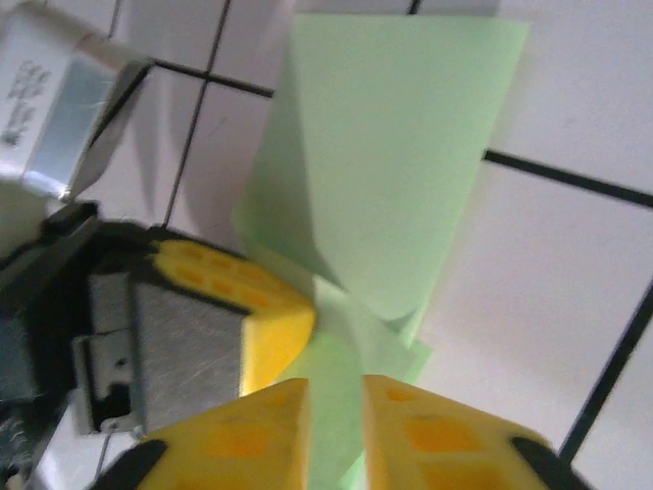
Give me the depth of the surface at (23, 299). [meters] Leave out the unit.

0.096

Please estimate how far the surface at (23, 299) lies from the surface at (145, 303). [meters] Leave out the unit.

0.030

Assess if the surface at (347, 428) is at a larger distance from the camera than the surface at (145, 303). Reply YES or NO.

YES

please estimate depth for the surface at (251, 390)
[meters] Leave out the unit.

0.137

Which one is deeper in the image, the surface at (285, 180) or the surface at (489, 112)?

surface at (285, 180)

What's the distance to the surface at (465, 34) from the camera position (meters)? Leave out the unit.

0.133

